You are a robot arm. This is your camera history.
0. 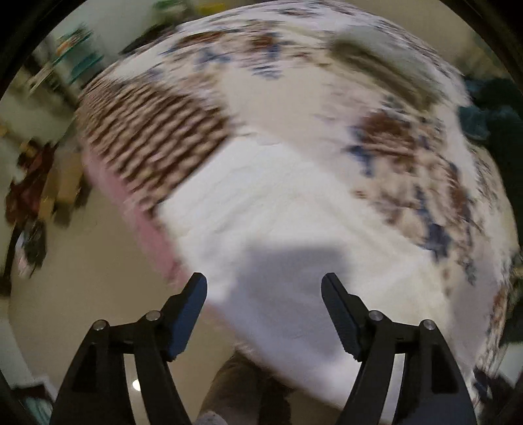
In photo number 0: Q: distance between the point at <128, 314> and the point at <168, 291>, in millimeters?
Approximately 250 mm.
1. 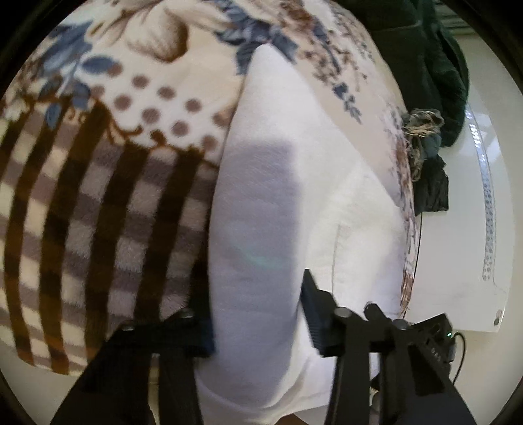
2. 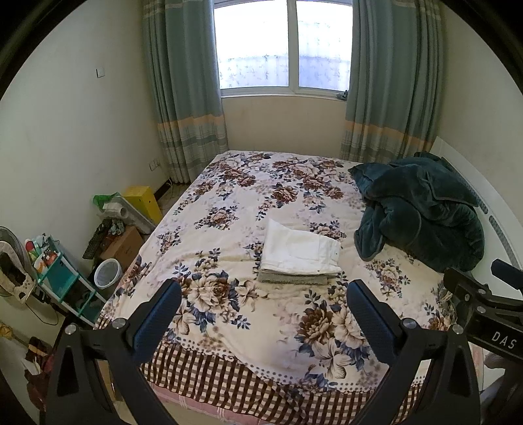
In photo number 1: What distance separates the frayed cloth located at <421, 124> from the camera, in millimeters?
Approximately 371 mm.
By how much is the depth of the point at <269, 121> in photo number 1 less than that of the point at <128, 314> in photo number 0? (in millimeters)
607 mm.
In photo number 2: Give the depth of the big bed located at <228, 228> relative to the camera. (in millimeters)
Approximately 1058 mm.
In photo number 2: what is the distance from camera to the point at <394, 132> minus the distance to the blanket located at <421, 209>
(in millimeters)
Approximately 646 mm.
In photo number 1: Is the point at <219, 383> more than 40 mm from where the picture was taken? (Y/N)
Y.
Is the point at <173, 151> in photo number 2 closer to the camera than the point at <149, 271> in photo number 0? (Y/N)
N.
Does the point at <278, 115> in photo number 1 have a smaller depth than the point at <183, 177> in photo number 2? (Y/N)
Y.
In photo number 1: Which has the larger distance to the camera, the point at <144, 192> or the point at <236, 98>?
The point at <236, 98>.
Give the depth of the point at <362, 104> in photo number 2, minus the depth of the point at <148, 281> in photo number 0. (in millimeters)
565 mm.
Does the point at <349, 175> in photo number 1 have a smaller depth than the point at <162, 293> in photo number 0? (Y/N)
Y.
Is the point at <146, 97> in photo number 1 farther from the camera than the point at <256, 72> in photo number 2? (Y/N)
N.
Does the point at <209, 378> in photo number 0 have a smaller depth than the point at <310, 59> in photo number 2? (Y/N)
Y.
